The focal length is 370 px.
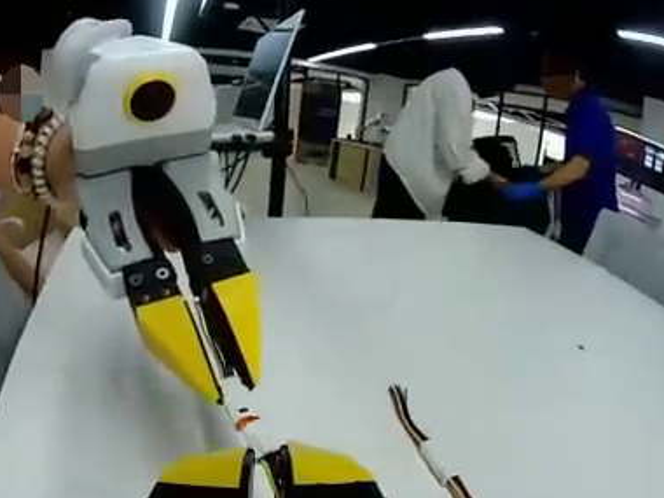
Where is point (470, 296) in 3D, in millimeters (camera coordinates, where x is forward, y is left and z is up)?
(478, -191, -59)

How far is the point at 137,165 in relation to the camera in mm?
174

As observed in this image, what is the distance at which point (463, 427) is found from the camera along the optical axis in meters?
0.239

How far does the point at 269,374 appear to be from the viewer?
0.862ft

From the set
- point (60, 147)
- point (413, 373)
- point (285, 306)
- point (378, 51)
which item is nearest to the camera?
point (60, 147)

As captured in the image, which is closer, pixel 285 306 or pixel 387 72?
pixel 285 306

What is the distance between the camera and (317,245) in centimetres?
56.7

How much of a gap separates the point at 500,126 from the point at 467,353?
6.347 metres

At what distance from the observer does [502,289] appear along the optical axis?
1.714 feet

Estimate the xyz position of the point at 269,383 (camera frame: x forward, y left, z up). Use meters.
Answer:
(0.253, 0.043, -0.098)

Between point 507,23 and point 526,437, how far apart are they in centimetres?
498.2

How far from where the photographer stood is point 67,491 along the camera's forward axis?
12.5 cm

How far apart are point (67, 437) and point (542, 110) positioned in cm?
660.0

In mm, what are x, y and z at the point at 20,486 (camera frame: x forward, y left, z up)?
(113, 162, -128)

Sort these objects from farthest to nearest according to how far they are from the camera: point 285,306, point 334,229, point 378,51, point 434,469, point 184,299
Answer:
point 378,51 → point 334,229 → point 285,306 → point 434,469 → point 184,299

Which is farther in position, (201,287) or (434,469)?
(434,469)

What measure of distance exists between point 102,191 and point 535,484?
0.325 metres

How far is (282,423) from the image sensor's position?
0.218m

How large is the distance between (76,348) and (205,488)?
0.791 ft

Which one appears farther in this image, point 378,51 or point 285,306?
point 378,51

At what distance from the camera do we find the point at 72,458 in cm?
14.6

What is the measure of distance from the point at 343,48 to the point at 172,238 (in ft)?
20.705

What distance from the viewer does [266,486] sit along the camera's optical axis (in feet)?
0.560
